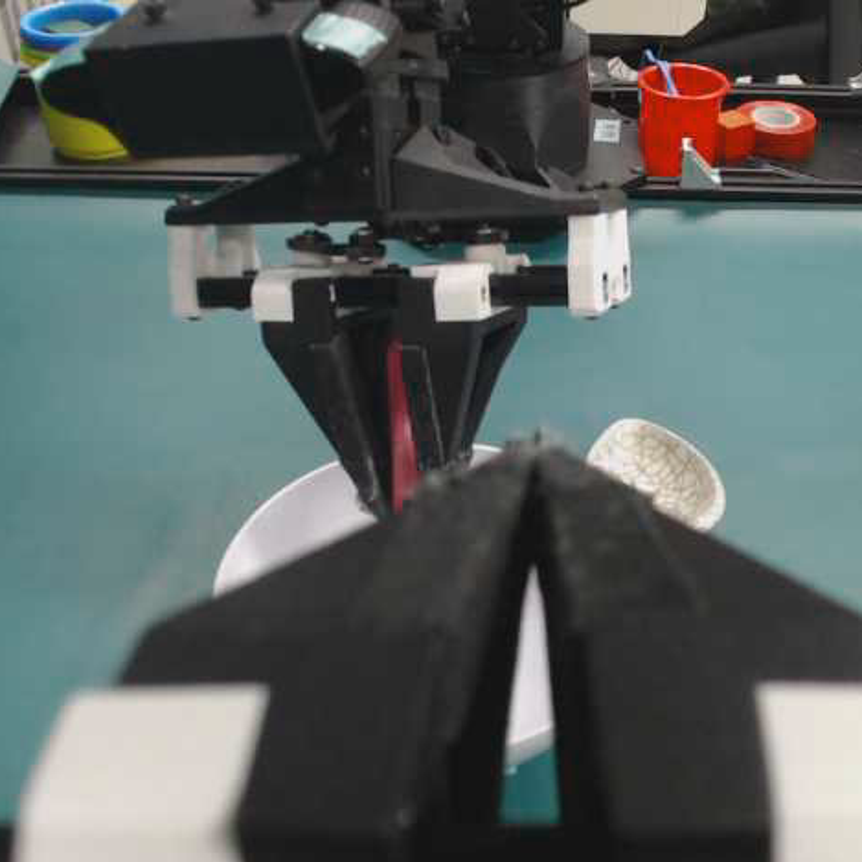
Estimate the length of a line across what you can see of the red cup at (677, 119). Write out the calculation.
Real size ≈ 5.4 cm
Edge pixels: (640, 119), (717, 119)
Size in the image = 717 − 640 = 77 px
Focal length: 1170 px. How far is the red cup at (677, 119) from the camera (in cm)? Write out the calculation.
Depth = focal length × real size ÷ size in the image = 1170 × 5.4 ÷ 77 = 82.1 cm
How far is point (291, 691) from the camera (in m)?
0.061
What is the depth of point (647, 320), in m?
0.672
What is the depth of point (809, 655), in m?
0.065
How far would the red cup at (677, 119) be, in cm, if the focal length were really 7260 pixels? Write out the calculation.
Depth = focal length × real size ÷ size in the image = 7260 × 5.4 ÷ 77 = 509.1 cm
